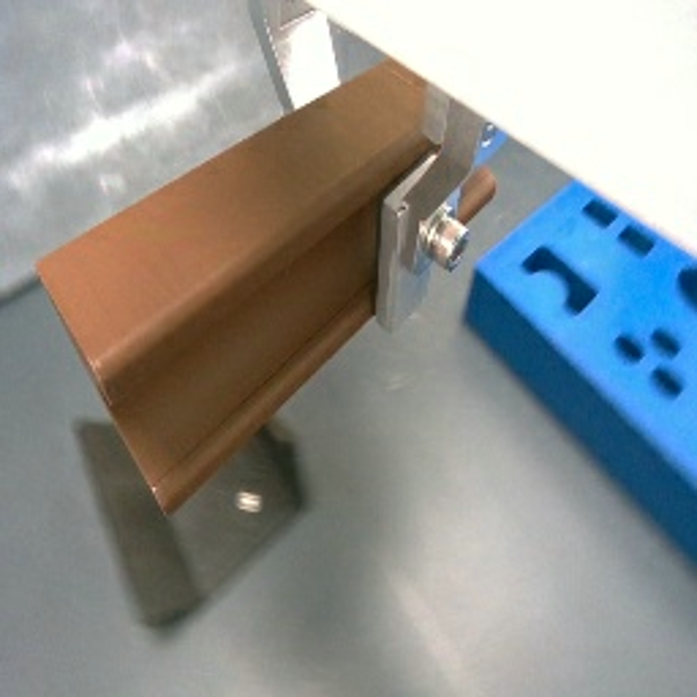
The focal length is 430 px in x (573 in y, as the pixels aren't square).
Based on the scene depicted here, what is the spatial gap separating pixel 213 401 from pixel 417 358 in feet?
0.861

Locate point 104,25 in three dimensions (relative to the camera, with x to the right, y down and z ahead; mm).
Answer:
(-231, -237, 412)

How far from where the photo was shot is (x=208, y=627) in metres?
0.257

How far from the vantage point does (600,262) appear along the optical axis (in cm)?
32.5

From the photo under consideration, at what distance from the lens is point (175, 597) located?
0.245 meters

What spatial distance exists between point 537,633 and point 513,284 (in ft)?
0.578

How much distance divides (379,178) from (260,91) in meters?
0.425

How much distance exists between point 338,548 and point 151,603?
0.372 ft

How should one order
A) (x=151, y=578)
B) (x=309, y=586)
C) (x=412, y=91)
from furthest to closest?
(x=309, y=586) → (x=151, y=578) → (x=412, y=91)

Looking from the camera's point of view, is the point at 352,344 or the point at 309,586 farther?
the point at 352,344

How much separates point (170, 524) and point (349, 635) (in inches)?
5.03

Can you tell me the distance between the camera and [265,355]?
110mm

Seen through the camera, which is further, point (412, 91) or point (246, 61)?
point (246, 61)

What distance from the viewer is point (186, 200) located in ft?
0.302

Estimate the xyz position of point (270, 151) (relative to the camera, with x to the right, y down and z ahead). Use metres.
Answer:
(-0.017, -0.035, 0.102)

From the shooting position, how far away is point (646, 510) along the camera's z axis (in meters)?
0.280

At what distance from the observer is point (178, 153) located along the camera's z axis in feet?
1.439

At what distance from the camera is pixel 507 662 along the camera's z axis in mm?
245

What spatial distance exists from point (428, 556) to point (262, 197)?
0.766 feet

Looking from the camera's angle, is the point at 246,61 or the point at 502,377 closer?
the point at 502,377

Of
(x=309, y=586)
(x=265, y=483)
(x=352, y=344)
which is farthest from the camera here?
(x=352, y=344)

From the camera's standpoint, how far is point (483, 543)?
0.278 metres

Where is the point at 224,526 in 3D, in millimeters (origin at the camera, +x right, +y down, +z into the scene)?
(-76, 88, 278)
